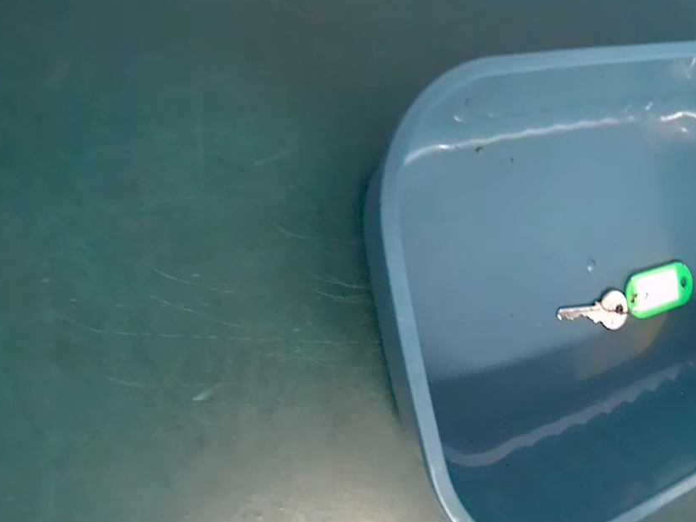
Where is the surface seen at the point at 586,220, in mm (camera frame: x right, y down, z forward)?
(117, -18, 258)

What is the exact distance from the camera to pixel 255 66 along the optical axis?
22.5 cm

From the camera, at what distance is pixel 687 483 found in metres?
0.206

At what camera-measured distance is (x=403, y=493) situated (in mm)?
245

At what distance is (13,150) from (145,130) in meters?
0.036

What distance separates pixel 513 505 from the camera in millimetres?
223

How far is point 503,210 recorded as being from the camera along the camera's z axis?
248 millimetres

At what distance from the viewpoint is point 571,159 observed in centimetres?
25.5

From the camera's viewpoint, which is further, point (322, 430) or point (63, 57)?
point (322, 430)

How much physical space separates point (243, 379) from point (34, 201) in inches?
3.38

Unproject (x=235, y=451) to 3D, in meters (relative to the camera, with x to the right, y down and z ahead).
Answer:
(-0.037, 0.064, 0.230)

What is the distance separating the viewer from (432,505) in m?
0.249

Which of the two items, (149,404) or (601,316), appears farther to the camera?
(601,316)

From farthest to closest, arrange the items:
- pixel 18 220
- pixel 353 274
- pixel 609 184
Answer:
1. pixel 609 184
2. pixel 353 274
3. pixel 18 220

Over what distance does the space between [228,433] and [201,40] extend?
0.134 meters

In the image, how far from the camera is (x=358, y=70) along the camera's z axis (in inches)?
9.19

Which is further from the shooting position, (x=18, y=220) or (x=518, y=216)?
(x=518, y=216)

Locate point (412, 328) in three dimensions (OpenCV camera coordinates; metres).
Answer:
(0.021, 0.019, 0.175)

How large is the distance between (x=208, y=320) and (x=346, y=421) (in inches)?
2.52

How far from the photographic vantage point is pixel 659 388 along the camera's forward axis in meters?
0.270

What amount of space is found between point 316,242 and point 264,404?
0.195 feet

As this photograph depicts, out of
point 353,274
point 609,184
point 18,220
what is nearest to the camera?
point 18,220

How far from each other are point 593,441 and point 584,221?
9.8cm
